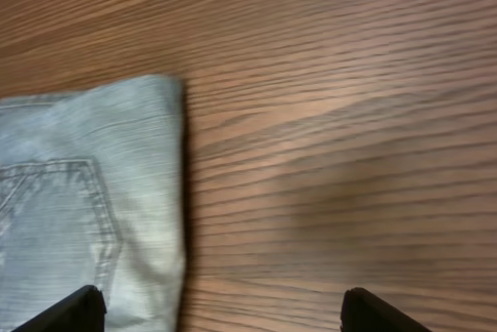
<question>Relative to the gripper, how far over to the left or right is the denim shorts located at (39, 205), in centimeters? Roughly is fine.</question>
<answer>Left by 14cm.</answer>
<question>Is the patch pocket located at (53, 250) on the left or right of the gripper as seen in the photo?</question>
<answer>Left.</answer>
<question>remaining end effector advance to the denim shorts located at (39, 205), in centimeters? Roughly is fine.</question>
<answer>15cm.</answer>
<question>Tell me whether the jaws would still fall short of the patch pocket located at (53, 250) once pushed 6.7cm along their axis.</question>
<answer>Yes.</answer>
